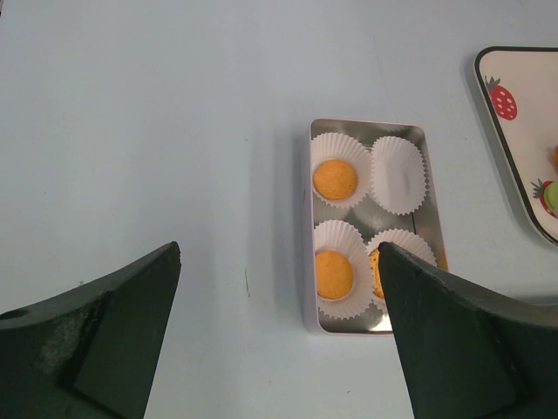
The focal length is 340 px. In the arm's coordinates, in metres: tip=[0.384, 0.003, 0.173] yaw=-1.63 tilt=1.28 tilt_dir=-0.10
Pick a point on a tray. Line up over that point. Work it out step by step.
Tray: at (372, 323)
Where the gripper would land: (260, 304)
Offset right in the image: about 0.092 m
Offset up in the image: about -0.018 m
Image right, in the arm's axes = (cos(yaw), sin(yaw)) = (cos(-1.63), sin(-1.63)) = (-0.059, -0.998)
Image up, in the arm's axes = (-sin(yaw), cos(yaw)) = (0.998, -0.059)
Move = offset right * image right + offset up * image up = 0.092 * (-0.059, -0.998) + (-0.018) * (0.998, -0.059) = (-0.023, -0.091) m
Goal = tip + move = (0.384, 0.003) + (-0.023, -0.091) = (0.361, -0.088) m
Length of the move = sqrt((-0.023)^2 + (-0.091)^2) = 0.094 m
Lined up before moving (within 0.02 m)? 0.094 >= 0.02, so no
